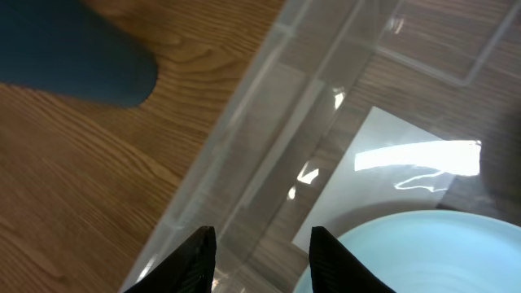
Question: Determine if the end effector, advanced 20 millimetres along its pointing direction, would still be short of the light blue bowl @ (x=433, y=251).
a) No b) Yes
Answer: b) Yes

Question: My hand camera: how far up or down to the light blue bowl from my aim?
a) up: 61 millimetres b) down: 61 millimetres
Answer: b) down: 61 millimetres

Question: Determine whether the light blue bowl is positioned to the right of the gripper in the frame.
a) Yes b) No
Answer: a) Yes

